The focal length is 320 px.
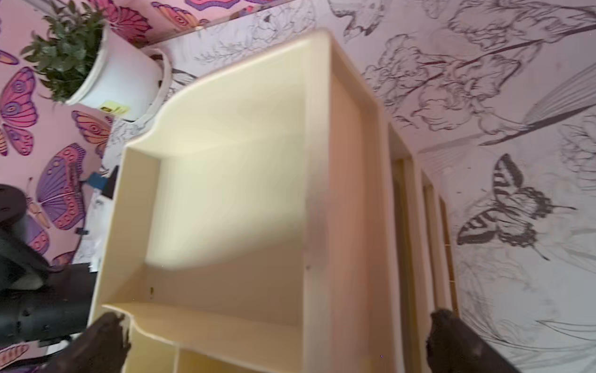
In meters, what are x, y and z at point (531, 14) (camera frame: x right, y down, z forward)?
(0.238, -0.165, 0.327)

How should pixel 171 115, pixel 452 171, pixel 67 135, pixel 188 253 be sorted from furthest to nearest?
pixel 67 135
pixel 452 171
pixel 188 253
pixel 171 115

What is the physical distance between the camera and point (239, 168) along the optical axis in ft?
0.64

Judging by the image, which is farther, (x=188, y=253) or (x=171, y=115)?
(x=188, y=253)

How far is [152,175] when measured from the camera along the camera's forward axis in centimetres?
21.9

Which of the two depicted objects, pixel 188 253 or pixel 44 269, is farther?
pixel 44 269

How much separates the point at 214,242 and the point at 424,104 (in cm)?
28.4

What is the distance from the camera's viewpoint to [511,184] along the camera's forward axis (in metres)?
0.31

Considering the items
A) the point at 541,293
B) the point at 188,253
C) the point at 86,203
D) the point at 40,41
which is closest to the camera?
the point at 188,253

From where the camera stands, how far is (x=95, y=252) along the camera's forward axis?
0.62m

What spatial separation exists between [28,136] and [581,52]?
899 millimetres

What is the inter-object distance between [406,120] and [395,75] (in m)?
0.06

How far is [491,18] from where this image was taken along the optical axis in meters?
0.34

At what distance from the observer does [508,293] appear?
0.986 ft

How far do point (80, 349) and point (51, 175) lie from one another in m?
0.78

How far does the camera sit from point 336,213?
10.8cm

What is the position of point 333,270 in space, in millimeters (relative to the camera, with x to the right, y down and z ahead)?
(10, 23, 101)

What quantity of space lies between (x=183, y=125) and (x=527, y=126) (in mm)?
313

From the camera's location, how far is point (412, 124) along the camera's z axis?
367mm

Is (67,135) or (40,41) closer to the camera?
(40,41)

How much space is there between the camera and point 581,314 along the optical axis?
27.7cm

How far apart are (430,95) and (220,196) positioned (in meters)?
0.28

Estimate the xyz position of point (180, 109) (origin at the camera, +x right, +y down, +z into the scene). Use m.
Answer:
(-0.066, -0.040, 0.169)
